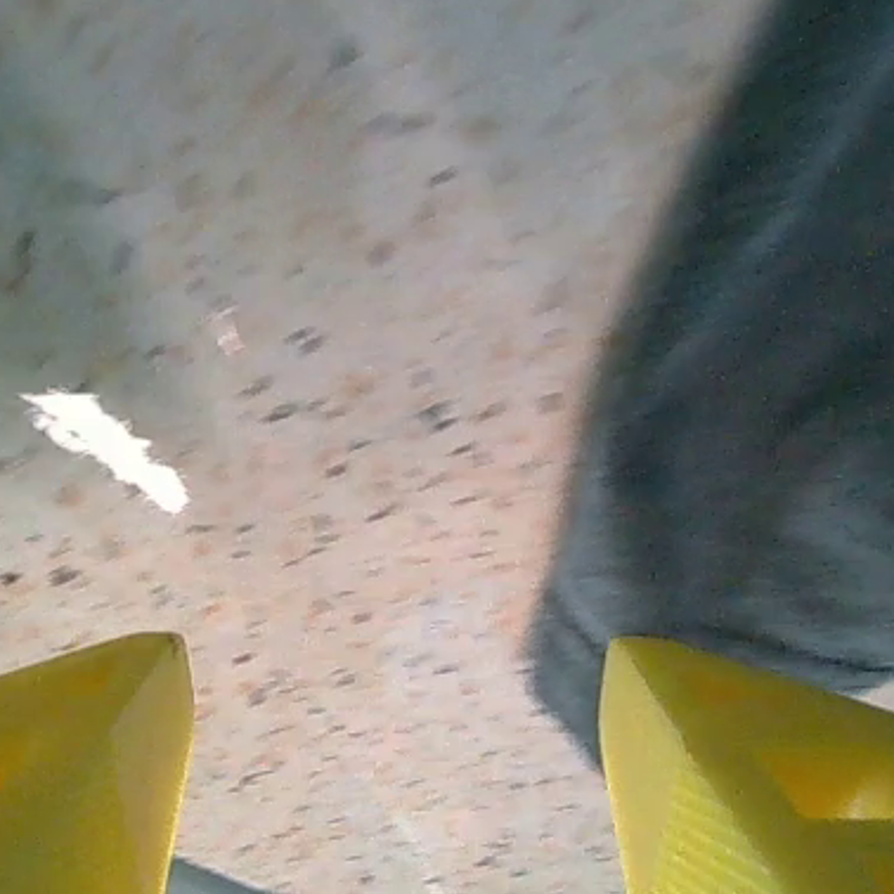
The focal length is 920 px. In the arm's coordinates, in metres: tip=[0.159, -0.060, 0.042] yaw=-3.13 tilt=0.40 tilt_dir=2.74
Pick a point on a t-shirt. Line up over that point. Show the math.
T-shirt: pixel (880, 299)
Where the gripper would land: (298, 453)
Error right in the image ≈ 0.084 m
Error up in the image ≈ 0.010 m
Image right, in the arm's axes = (cos(yaw), sin(yaw)) = (cos(-3.13), sin(-3.13)) = (-1.000, -0.012)
Image up, in the arm's axes = (-sin(yaw), cos(yaw)) = (0.012, -1.000)
Move = error right × image right + error up × image up = 0.084 × (-1.000, -0.012) + 0.010 × (0.012, -1.000) = (-0.084, -0.011) m
Goal = tip + move = (0.159, -0.060) + (-0.084, -0.011) = (0.075, -0.071) m
Length of the move = √((-0.084)² + (-0.011)²) = 0.085 m
Lined up before the move (within 0.02 m)? 0.085 ≥ 0.02, so no
